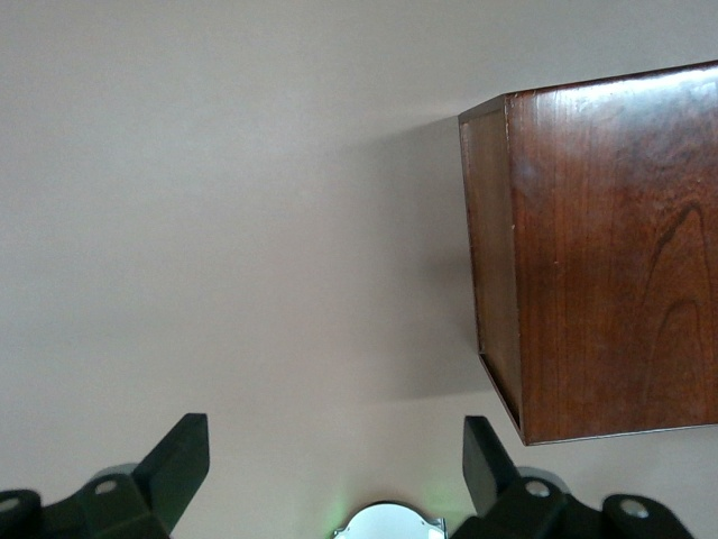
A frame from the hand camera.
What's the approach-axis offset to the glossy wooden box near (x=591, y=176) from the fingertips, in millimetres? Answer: 224 millimetres
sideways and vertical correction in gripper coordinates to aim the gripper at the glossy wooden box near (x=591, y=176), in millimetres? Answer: Right by 209 millimetres, up by 128 millimetres
